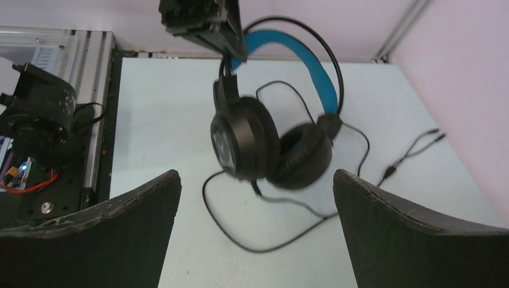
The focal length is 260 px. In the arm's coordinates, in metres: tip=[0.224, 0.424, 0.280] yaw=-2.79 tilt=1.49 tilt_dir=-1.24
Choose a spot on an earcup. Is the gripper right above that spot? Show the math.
Earcup: pixel (306, 145)
Going straight down, the gripper lands at: (220, 262)
Error right in the image: about 0.084 m
Error up in the image: about 0.106 m
Image right, in the arm's axes = (cos(yaw), sin(yaw)) = (cos(-2.79), sin(-2.79)) = (-0.939, -0.344)
Image up, in the arm's axes = (-sin(yaw), cos(yaw)) = (0.344, -0.939)
Move = error right * image right + error up * image up = 0.084 * (-0.939, -0.344) + 0.106 * (0.344, -0.939) = (-0.042, -0.128) m
Target = tip + move = (0.224, 0.424) + (-0.042, -0.128) = (0.182, 0.296) m
Distance to move = sqrt((-0.042)^2 + (-0.128)^2) = 0.135 m
Lined up (within 0.02 m)? 0.135 >= 0.02, so no
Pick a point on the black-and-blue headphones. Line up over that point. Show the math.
Black-and-blue headphones: pixel (289, 160)
Going straight down, the gripper lands at: (220, 262)
Error right in the image: about 0.063 m
Error up in the image: about 0.088 m
Image right, in the arm's axes = (cos(yaw), sin(yaw)) = (cos(-2.79), sin(-2.79)) = (-0.939, -0.344)
Image up, in the arm's axes = (-sin(yaw), cos(yaw)) = (0.344, -0.939)
Move = error right * image right + error up * image up = 0.063 * (-0.939, -0.344) + 0.088 * (0.344, -0.939) = (-0.029, -0.104) m
Target = tip + move = (0.224, 0.424) + (-0.029, -0.104) = (0.195, 0.320) m
Distance to move = sqrt((-0.029)^2 + (-0.104)^2) = 0.108 m
Lined up already (within 0.02 m)? 0.108 >= 0.02, so no
